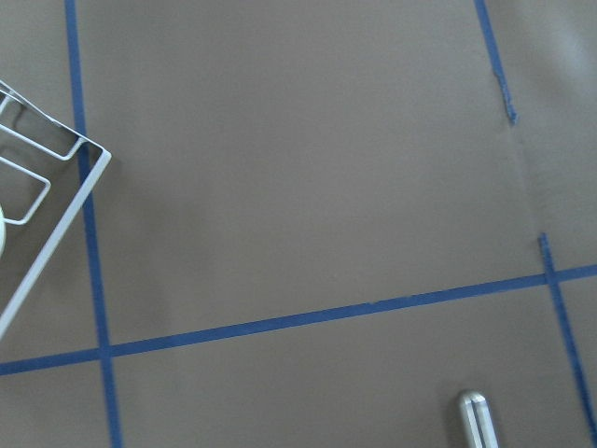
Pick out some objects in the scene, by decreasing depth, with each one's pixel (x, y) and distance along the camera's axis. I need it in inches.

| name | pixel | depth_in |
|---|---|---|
| white wire dish rack | [31, 231] | 15.1 |
| silver metal handle | [474, 408] | 14.6 |

